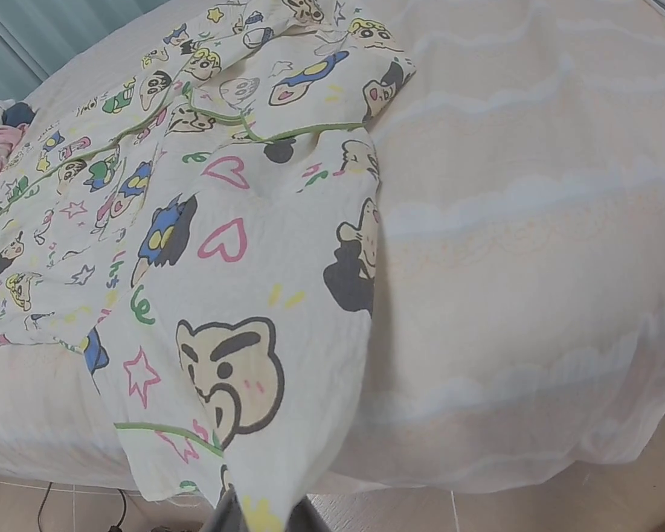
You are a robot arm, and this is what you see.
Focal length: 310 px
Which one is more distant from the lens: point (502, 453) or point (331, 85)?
I'd go with point (331, 85).

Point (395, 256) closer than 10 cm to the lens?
No

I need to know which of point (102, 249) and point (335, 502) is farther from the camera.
Point (335, 502) is more distant.

